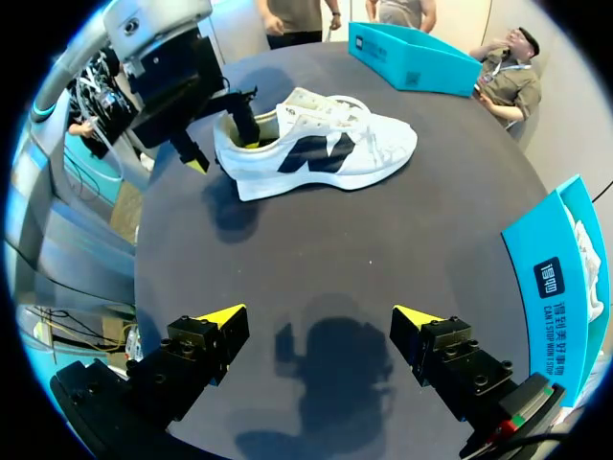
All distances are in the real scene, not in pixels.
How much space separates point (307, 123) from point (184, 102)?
130mm

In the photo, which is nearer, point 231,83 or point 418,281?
point 418,281

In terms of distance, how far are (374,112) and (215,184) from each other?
0.337m

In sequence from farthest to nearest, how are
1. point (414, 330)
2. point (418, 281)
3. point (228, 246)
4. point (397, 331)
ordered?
point (228, 246)
point (418, 281)
point (397, 331)
point (414, 330)

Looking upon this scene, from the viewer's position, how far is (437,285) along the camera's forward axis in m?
0.223

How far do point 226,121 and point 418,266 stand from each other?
299 mm

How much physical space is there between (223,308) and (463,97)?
0.790m

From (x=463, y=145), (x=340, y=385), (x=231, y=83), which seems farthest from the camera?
(x=231, y=83)

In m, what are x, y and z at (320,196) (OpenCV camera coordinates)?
(0.000, -0.054, 0.279)

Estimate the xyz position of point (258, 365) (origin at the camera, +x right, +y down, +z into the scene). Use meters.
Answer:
(-0.075, 0.158, 0.200)

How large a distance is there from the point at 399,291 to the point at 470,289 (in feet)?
0.368

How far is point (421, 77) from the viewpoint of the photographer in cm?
34.4

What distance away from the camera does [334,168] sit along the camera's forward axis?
253mm

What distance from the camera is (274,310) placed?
0.741 feet

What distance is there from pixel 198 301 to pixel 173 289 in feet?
0.181

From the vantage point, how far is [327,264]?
9.58 inches

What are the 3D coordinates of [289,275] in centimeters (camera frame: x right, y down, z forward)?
(-3.7, 4.9, 24.1)

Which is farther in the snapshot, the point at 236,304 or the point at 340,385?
the point at 236,304

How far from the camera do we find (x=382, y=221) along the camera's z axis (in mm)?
259

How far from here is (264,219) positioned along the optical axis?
0.889ft

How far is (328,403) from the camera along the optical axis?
0.178 m

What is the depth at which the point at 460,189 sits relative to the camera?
0.272 m

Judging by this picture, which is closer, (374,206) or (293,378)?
(293,378)
